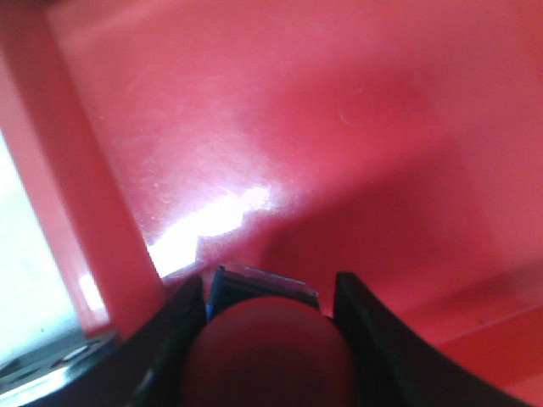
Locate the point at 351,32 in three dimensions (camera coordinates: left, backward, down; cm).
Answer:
(-3.6, -18.4, -7.0)

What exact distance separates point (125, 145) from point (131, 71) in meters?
0.033

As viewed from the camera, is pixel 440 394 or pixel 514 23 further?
pixel 514 23

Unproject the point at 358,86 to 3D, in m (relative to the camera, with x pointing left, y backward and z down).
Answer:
(-0.039, -0.183, -0.047)

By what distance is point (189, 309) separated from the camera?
0.093m

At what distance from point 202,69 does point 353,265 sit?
0.110 m

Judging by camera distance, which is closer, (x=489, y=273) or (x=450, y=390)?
(x=450, y=390)

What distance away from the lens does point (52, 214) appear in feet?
0.543

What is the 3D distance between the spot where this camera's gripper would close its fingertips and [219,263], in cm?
7.6

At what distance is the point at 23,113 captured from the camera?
6.61 inches

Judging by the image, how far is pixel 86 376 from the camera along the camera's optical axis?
7.0 cm

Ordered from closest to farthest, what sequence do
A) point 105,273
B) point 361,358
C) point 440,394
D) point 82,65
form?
point 440,394 → point 361,358 → point 105,273 → point 82,65

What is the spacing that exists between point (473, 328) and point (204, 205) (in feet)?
0.420

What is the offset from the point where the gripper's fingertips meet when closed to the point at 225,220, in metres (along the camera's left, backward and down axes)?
(0.023, -0.072, -0.020)

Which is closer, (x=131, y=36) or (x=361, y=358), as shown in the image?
(x=361, y=358)

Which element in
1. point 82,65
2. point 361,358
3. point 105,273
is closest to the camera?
point 361,358

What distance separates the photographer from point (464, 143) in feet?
0.590

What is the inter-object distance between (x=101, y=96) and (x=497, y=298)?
0.196m

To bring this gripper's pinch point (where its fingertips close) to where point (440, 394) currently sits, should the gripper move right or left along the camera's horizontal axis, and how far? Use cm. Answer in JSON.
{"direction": "right", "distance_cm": 2.3}

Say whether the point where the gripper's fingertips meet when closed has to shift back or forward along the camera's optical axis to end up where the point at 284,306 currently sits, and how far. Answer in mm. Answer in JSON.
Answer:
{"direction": "back", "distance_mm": 23}

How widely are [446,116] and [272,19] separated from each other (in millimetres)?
87

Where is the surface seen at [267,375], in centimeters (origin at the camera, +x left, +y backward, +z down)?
(0.0, -8.3, 3.6)

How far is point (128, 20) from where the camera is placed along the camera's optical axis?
0.190 meters

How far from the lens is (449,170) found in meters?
0.180

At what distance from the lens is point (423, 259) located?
0.597 feet

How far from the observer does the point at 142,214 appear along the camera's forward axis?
19.1cm

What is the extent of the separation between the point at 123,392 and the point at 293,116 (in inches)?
5.58
